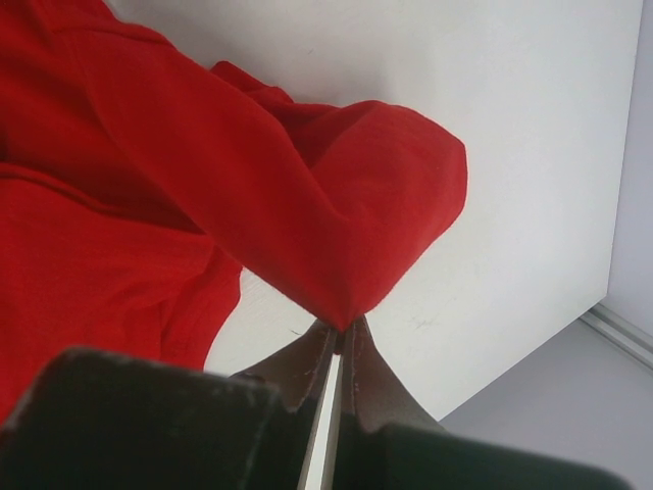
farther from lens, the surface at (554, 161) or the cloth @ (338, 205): The surface at (554, 161).
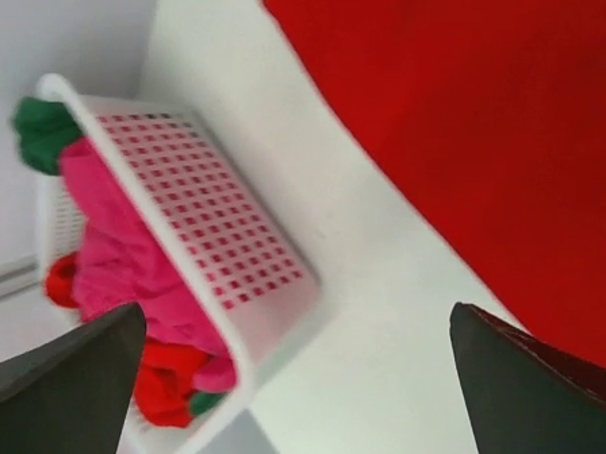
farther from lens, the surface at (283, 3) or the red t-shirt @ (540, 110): The surface at (283, 3).
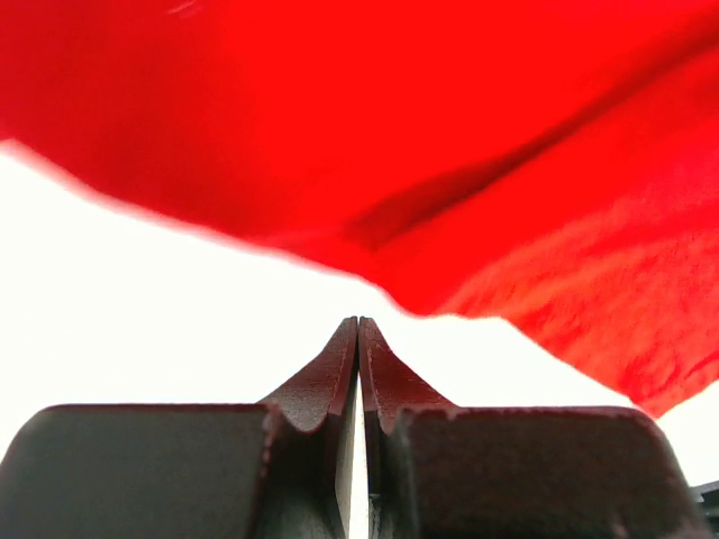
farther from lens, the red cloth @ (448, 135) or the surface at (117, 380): The surface at (117, 380).
